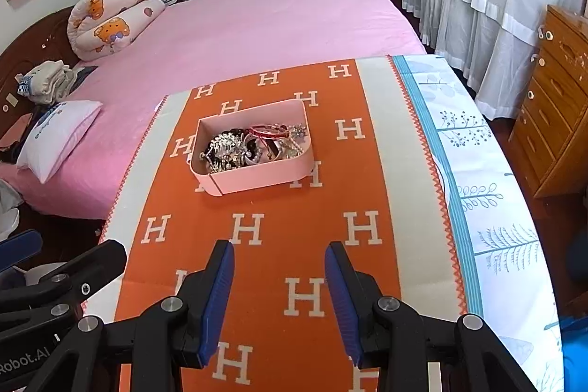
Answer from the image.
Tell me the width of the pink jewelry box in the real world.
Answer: 7.6 inches
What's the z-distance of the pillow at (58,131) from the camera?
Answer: 33.2 inches
